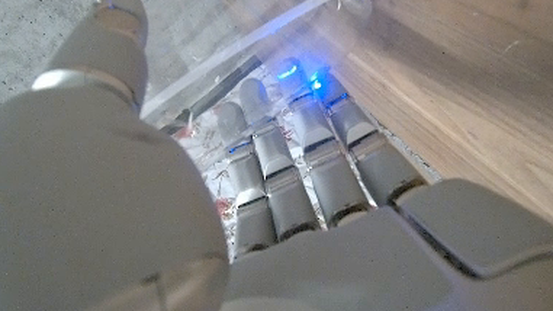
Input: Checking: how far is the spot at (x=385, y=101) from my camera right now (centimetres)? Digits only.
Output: 27.1
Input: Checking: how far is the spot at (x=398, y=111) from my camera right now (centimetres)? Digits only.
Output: 25.9
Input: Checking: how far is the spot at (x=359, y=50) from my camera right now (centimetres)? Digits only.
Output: 25.5
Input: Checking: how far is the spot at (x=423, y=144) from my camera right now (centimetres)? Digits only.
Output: 25.8
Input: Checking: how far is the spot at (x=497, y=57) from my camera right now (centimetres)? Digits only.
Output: 13.3
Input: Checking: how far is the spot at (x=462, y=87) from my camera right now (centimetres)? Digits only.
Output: 16.6
